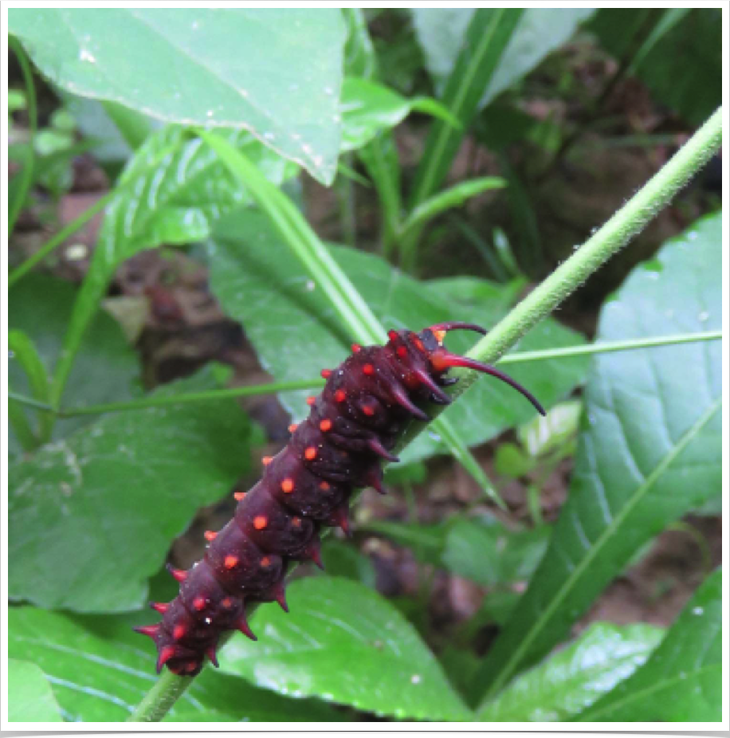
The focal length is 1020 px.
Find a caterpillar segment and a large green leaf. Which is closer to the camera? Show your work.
Caterpillar segment: at (308, 488), depth ≈ 10.5 cm
Large green leaf: at (630, 445), depth ≈ 15.2 cm
Comparison: 10.5 < 15.2
Answer: caterpillar segment
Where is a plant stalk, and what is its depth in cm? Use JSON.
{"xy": [540, 309], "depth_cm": 8.8}
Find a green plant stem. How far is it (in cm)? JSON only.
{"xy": [319, 383], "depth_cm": 12.7}
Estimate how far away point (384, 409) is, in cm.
10.3
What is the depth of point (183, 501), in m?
0.144
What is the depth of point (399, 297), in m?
0.157
